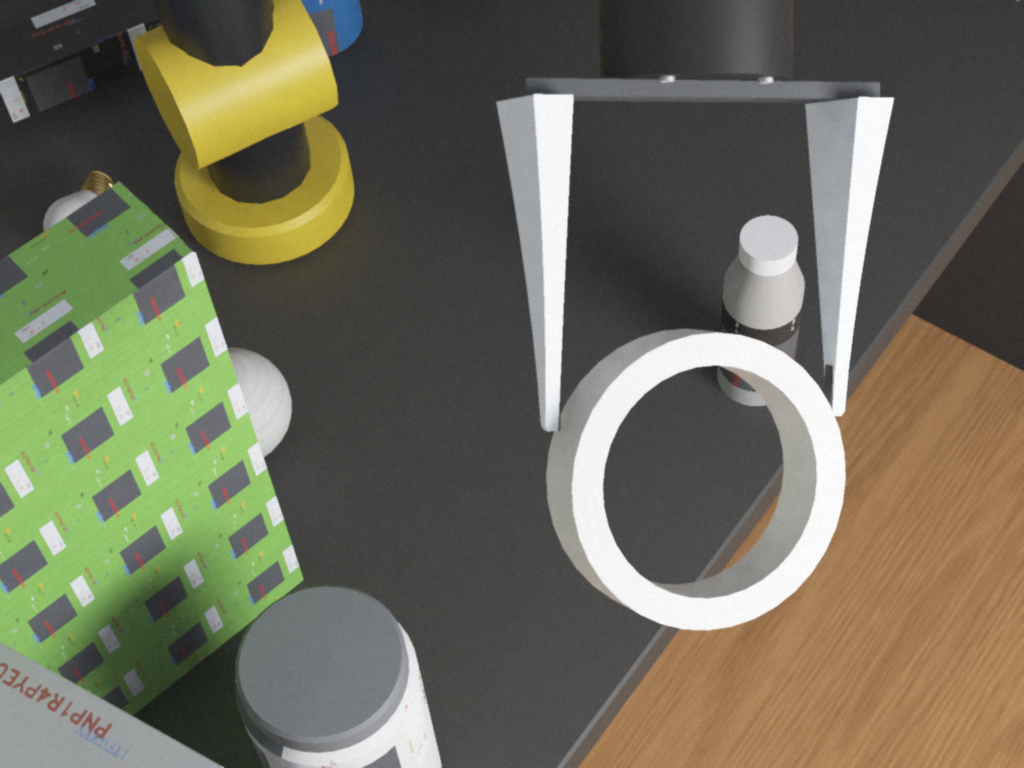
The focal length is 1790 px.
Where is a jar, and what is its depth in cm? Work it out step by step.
Position in the image: (333, 685)
Opposite edges: (235, 676), (420, 676)
Size in the image = 420 - 235 = 185 px
Physical size ~ 8.2 cm
Depth = focal length * physical size / size in the image = 1790 * 8.2 / 185 = 79.3 cm
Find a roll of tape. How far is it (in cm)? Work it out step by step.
Position in the image: (793, 516)
Opposite edges: (630, 607), (762, 342)
Size in the image = sqrt((762 - 630)**2 + (607 - 342)**2) = 296 px
Physical size ~ 9.5 cm
Depth = focal length * physical size / size in the image = 1790 * 9.5 / 296 = 57.4 cm
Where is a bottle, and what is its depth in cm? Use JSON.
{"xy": [762, 296], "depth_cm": 94.7}
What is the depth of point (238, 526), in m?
0.898
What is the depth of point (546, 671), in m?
0.945
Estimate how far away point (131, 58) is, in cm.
119.0
